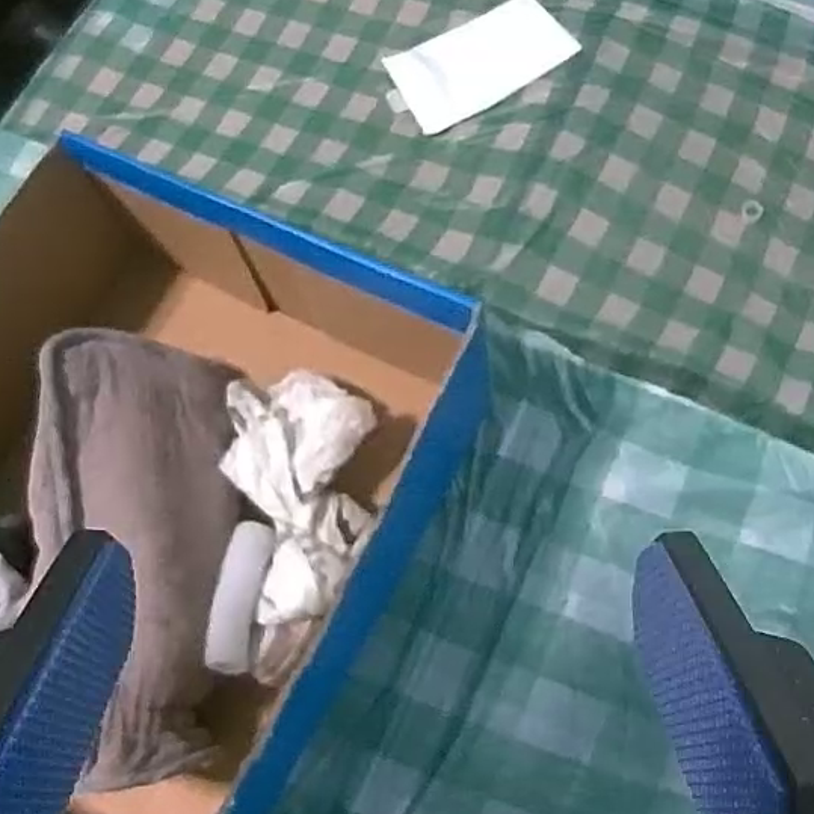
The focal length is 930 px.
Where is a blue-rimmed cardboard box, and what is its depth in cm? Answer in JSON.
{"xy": [275, 234], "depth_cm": 38.3}
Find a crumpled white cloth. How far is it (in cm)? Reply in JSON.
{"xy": [298, 449], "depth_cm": 41.4}
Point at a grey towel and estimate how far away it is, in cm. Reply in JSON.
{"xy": [124, 456], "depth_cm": 38.7}
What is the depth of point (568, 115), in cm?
88.7
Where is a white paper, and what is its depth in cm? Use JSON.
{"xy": [482, 61], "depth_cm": 94.4}
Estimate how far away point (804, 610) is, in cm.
38.2
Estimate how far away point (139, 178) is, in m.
0.41
